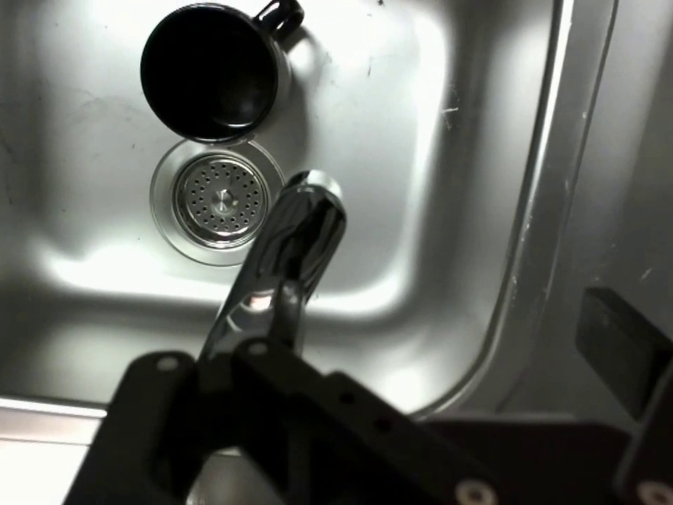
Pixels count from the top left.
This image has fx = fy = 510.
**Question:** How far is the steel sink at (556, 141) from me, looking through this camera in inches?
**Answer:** Roughly 11.9 in

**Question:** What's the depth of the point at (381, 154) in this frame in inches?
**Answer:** Roughly 17.9 in

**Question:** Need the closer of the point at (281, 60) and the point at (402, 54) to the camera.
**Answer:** The point at (281, 60)

